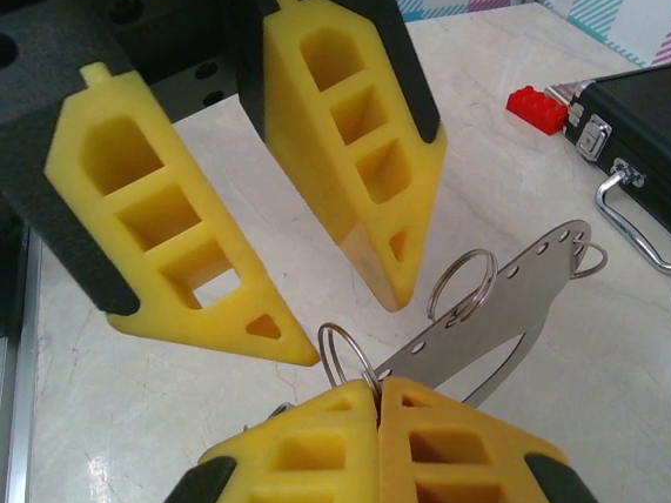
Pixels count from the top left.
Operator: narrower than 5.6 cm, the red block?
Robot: Yes.
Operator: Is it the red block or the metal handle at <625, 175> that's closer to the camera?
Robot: The metal handle.
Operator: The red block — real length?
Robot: About 6.5 cm.
